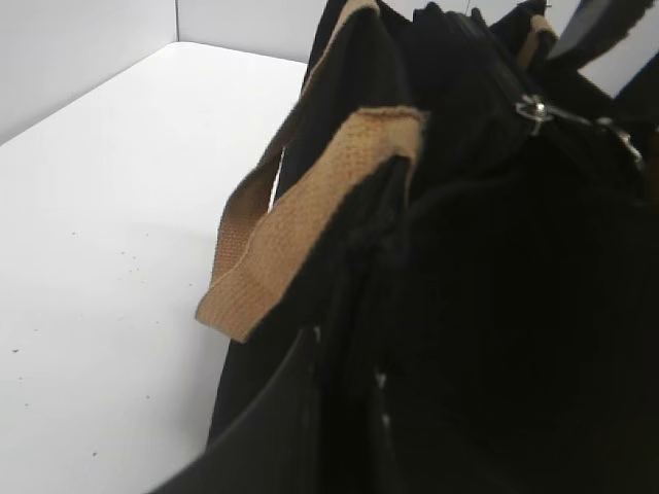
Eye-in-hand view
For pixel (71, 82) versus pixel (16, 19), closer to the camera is pixel (16, 19).
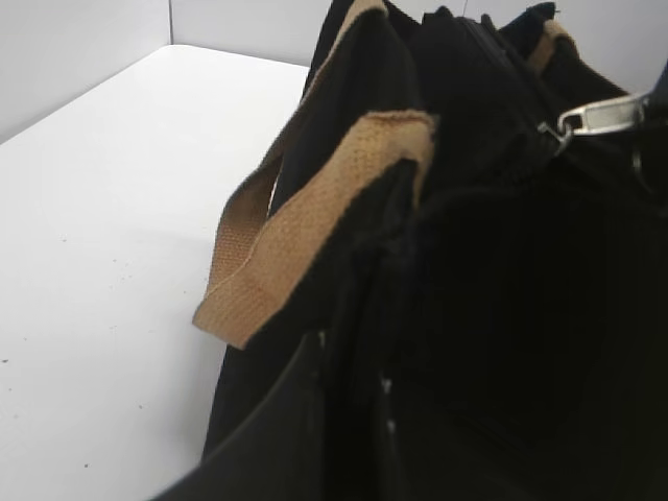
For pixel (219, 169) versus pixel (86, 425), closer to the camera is pixel (86, 425).
